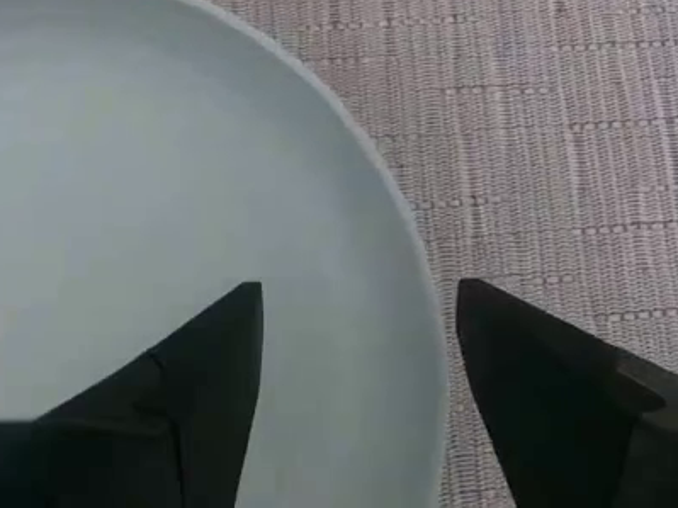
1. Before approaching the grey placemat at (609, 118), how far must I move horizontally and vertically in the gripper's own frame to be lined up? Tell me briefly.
Move the gripper 0.079 metres right and 0.023 metres up.
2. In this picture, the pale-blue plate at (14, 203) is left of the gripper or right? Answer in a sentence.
To center on the pale-blue plate at (14, 203), the arm must translate left.
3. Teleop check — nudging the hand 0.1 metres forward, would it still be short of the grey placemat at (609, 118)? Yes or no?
No
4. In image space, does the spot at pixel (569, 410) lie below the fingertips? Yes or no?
Yes.
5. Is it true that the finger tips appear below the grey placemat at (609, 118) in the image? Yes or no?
Yes.
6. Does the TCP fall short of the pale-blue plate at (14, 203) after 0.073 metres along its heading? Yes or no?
No
